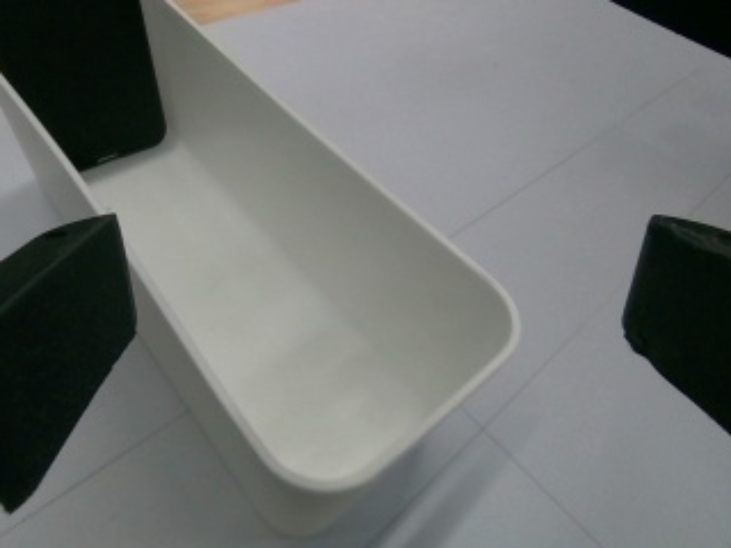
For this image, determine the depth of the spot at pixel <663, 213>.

roughly 370 millimeters

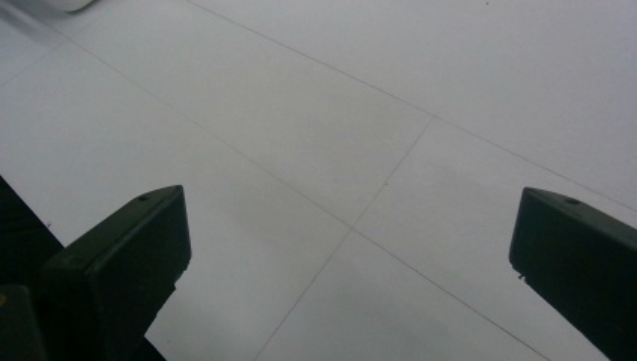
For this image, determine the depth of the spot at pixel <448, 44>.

roughly 238 millimeters

